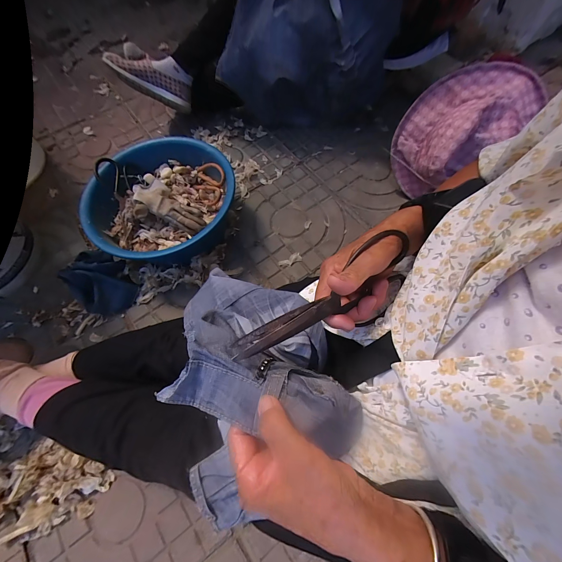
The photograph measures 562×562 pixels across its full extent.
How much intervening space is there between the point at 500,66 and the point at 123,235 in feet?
2.75

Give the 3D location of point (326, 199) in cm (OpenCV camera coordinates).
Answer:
(12.3, -21.8, 71.2)

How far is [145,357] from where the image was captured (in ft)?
1.42

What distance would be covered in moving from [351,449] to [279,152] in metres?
0.75

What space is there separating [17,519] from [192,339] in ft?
1.92

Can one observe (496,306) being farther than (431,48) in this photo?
No

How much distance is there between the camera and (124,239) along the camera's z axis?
60.3 centimetres

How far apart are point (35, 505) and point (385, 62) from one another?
1158mm

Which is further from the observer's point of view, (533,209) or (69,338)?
(69,338)

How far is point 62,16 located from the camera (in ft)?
3.60

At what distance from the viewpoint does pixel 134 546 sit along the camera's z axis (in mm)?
463

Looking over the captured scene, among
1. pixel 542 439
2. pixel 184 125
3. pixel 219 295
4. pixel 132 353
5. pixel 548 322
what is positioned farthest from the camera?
pixel 184 125

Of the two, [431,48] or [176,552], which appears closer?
[176,552]

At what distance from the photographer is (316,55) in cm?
59.9

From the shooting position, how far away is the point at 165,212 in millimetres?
568

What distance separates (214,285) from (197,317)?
0.06 m

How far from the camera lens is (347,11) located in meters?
0.49

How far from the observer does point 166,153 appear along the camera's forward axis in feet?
2.15

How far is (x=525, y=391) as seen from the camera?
0.14 m

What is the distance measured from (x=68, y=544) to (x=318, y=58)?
1081 millimetres

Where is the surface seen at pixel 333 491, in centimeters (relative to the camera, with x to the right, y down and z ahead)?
(3.4, 13.5, 17.1)

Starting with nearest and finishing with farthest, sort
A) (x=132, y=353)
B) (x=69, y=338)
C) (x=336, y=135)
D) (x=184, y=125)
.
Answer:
(x=132, y=353)
(x=69, y=338)
(x=336, y=135)
(x=184, y=125)

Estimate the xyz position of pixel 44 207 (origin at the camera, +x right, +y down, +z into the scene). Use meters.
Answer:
(-0.660, -0.204, 0.740)
